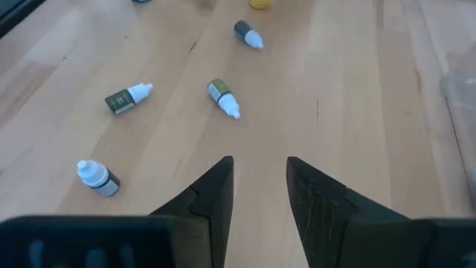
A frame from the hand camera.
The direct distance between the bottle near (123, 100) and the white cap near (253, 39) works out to 16.9 cm.
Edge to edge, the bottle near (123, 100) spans 1.8 cm.
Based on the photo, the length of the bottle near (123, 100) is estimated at 4.7 cm.
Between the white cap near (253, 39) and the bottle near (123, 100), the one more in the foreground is the bottle.
